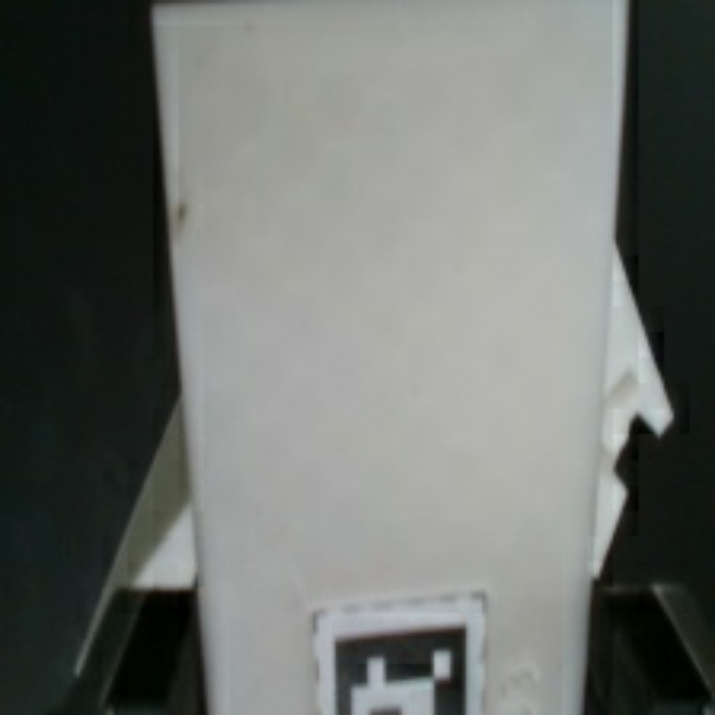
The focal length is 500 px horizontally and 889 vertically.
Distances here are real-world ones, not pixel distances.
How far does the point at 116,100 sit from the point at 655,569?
0.987 feet

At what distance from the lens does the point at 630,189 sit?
24.2 cm

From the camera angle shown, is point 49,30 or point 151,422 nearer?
point 49,30

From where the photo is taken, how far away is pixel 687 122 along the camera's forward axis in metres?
0.238

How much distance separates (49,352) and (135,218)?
5.5 cm

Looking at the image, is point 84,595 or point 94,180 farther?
point 84,595

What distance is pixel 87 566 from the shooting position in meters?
0.251

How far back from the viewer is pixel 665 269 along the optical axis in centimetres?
24.9

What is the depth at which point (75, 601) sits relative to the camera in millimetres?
254

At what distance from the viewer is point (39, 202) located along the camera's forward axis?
8.66 inches

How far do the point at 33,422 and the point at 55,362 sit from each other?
2.1cm

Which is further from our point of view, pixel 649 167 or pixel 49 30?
pixel 649 167

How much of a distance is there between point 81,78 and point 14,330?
0.073 meters

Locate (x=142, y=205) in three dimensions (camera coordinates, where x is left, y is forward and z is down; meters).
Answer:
(0.098, 0.224, -0.036)

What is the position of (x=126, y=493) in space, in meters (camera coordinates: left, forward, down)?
(0.115, 0.246, 0.039)

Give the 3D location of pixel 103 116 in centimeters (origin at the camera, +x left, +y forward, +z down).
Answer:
(11.0, 21.6, -5.7)

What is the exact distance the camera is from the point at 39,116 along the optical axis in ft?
0.701

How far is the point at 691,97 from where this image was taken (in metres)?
0.236

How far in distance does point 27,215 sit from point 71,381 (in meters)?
0.045

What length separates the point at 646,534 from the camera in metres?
0.273

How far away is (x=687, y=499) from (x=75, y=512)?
12.41 inches
